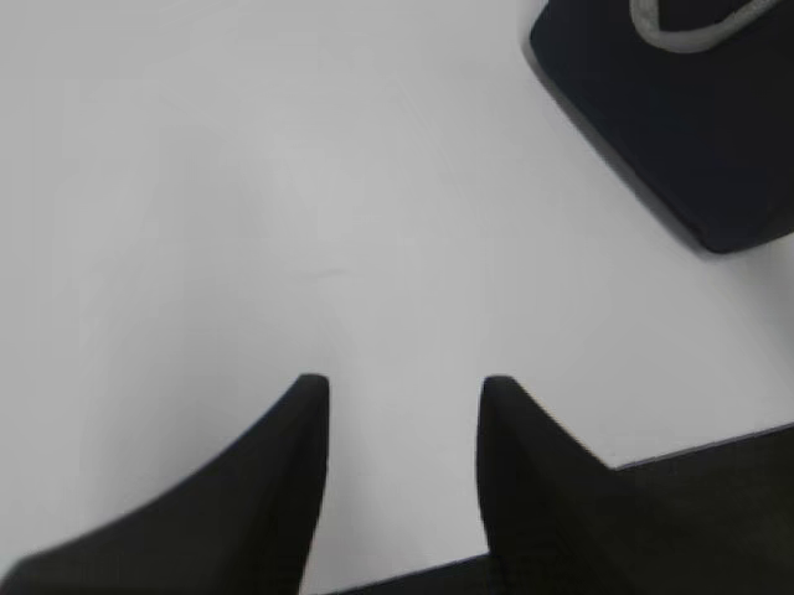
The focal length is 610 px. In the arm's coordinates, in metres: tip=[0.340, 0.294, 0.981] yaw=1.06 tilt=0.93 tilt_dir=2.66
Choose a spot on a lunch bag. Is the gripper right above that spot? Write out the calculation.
Lunch bag: at (695, 112)
Going straight down, the gripper lands at: (419, 585)
Offset right in the image ~ 0.179 m
Offset up in the image ~ 0.268 m
Image right, in the arm's axes = (cos(yaw), sin(yaw)) = (cos(1.06), sin(1.06)) = (0.489, 0.872)
Image up, in the arm's axes = (-sin(yaw), cos(yaw)) = (-0.872, 0.489)
Move = offset right * image right + offset up * image up = 0.179 * (0.489, 0.872) + 0.268 * (-0.872, 0.489) = (-0.146, 0.287) m
New position = tip + move = (0.340, 0.294) + (-0.146, 0.287) = (0.194, 0.581) m
Length of the move = sqrt((-0.146)**2 + 0.287**2) = 0.322 m
Lined up (within 0.02 m)? 0.322 >= 0.02, so no
